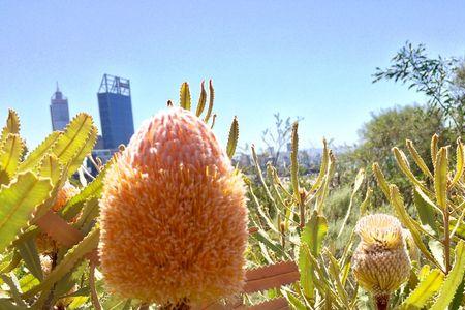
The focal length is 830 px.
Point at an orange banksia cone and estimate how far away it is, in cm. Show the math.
Pixel: (174, 215)
Edges: (172, 107), (174, 304)
Apparent span = sqrt((174 - 172)^2 + (304 - 107)^2) = 197 px
True span ≈ 12.5 cm
Distance = focal length * true span / apparent span = 830 * 12.5 / 197 = 52.7 cm
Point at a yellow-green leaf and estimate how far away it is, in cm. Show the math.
Pixel: (67, 262)
Edges: (23, 298), (99, 230)
Apparent span = sqrt((99 - 23)^2 + (298 - 230)^2) = 102 px
True span ≈ 7.2 cm
Distance = focal length * true span / apparent span = 830 * 7.2 / 102 = 58.6 cm
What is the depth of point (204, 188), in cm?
52.2
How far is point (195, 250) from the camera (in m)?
0.520
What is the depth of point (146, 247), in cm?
51.8
